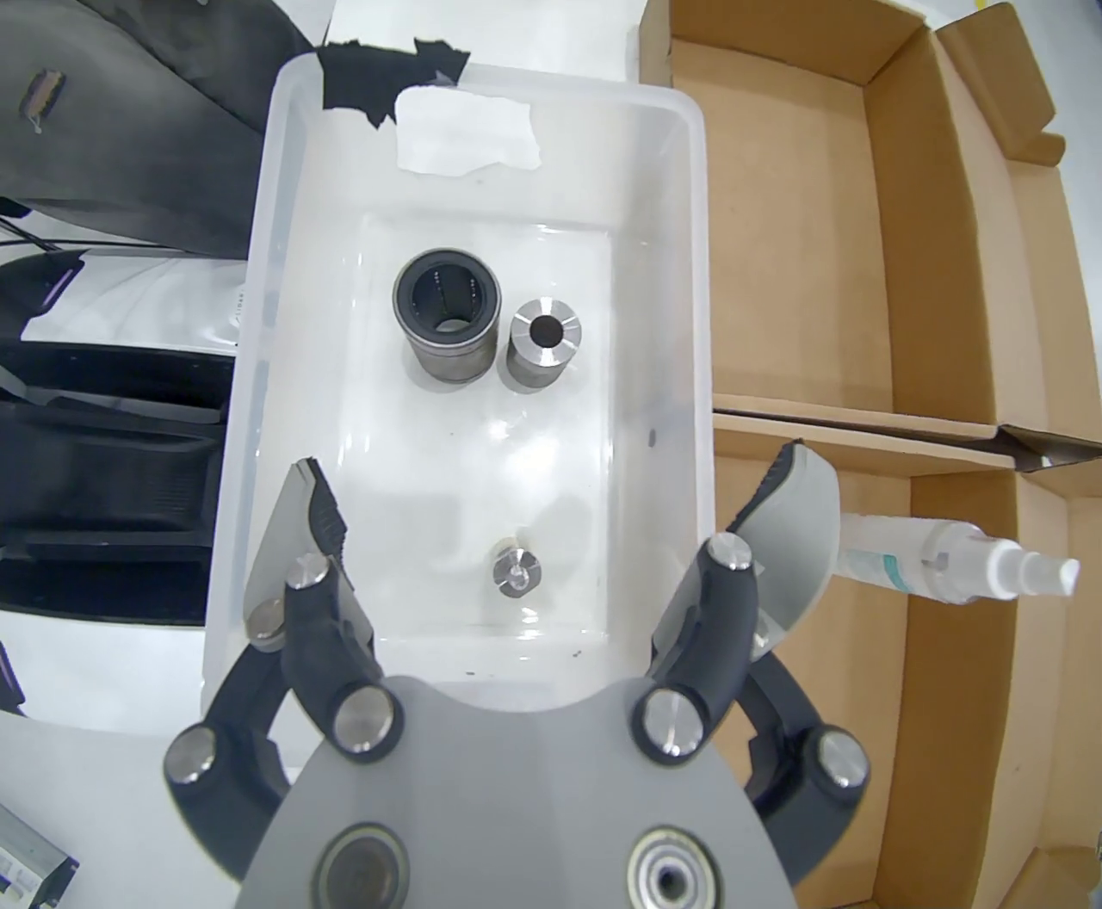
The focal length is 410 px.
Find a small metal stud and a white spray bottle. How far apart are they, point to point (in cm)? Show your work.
Small metal stud: pixel (516, 574), depth ~ 20.7 cm
White spray bottle: pixel (949, 570), depth ~ 17.3 cm
Gap across the image ~ 20.0 cm
Depth gap = 20.7 - 17.3 = 3.4 cm
Straight-line distance = sqrt(gap across the image**2 + depth gap**2) = sqrt(20.0**2 + 3.4**2) = 20.3 cm
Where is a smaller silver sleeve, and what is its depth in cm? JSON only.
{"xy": [544, 338], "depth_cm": 22.7}
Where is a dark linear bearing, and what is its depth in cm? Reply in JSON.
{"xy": [448, 315], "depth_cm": 24.7}
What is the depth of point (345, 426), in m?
0.254
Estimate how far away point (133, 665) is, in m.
0.427
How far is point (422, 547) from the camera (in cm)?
25.2
